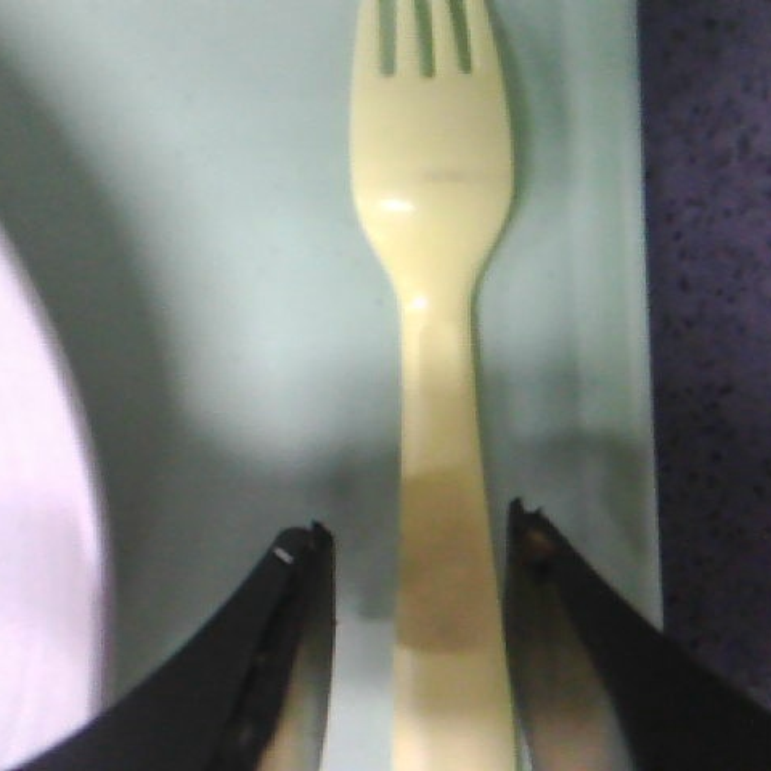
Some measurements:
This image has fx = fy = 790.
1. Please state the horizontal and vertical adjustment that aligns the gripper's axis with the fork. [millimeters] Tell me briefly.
You point straight at the fork after moving 1 mm right and 63 mm up.
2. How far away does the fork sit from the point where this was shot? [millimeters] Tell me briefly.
Measured from the camera, the fork is 130 mm away.
